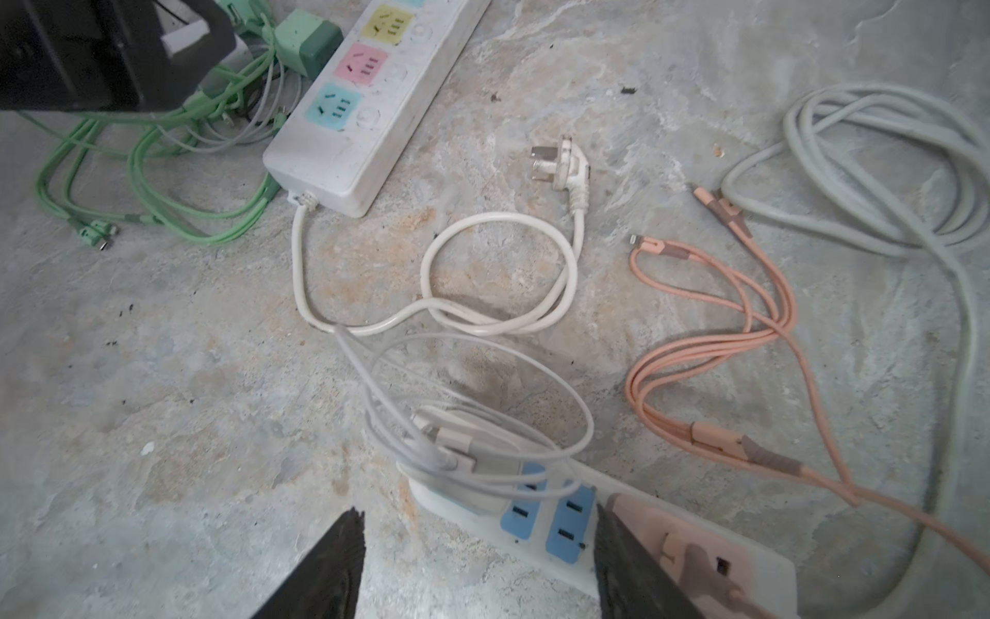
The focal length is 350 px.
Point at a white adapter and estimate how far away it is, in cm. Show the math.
Position in the image: (331, 156)
Edges: (327, 63), (421, 118)
Apparent span = √((421 - 327)² + (118 - 63)²) = 109 px
Physical span ≈ 8.2 cm
Distance = focal length · physical span / apparent span = 350 · 8.2 / 109 = 26.3 cm
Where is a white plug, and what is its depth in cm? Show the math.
Position in the image: (562, 166)
Edges: (532, 176), (589, 173)
Apparent span = √((589 - 532)² + (176 - 173)²) = 57 px
Physical span ≈ 4.1 cm
Distance = focal length · physical span / apparent span = 350 · 4.1 / 57 = 25.2 cm
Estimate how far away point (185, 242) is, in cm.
27.5
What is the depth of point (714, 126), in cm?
26.3
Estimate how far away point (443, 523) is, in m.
0.20
